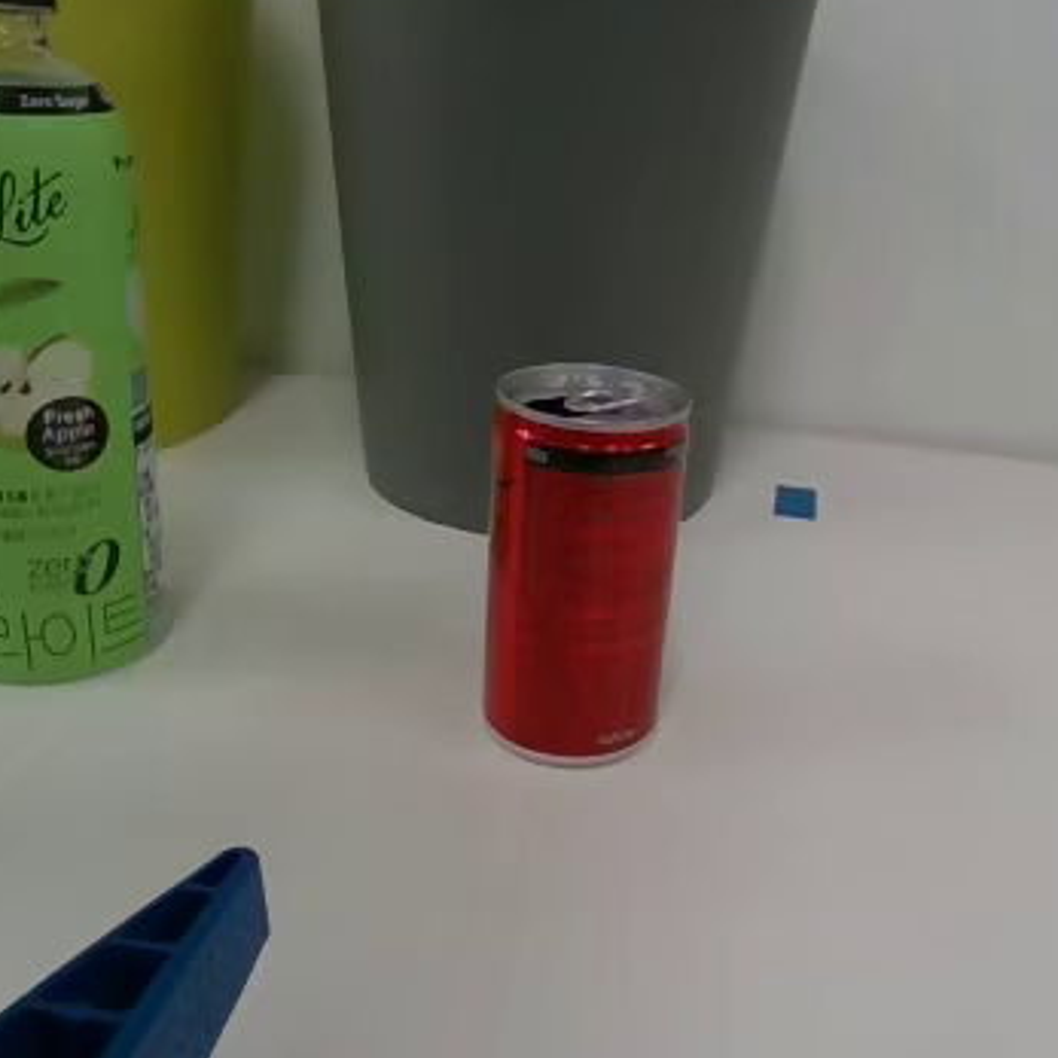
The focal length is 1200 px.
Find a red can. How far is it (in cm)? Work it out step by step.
Pixel: (586, 562)
Edges: (563, 760), (596, 365)
Size in the image = √((596 − 563)² + (760 − 365)²) = 396 px
True size ≈ 11.3 cm
Distance = focal length × true size ÷ size in the image = 1200 × 11.3 ÷ 396 = 34.2 cm
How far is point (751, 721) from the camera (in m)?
0.379
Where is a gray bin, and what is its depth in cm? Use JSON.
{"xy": [556, 214], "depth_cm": 42.3}
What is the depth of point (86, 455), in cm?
33.2
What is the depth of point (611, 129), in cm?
41.1
